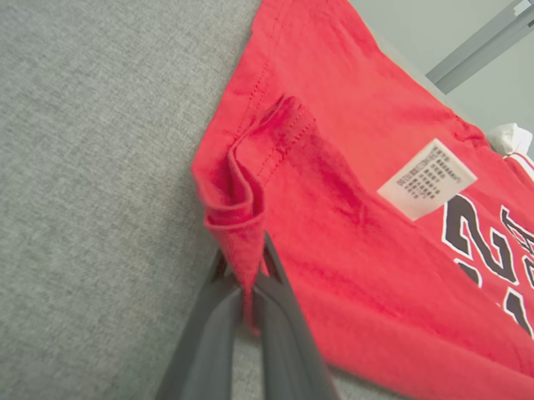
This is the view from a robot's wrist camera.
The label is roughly 3 centimetres across.
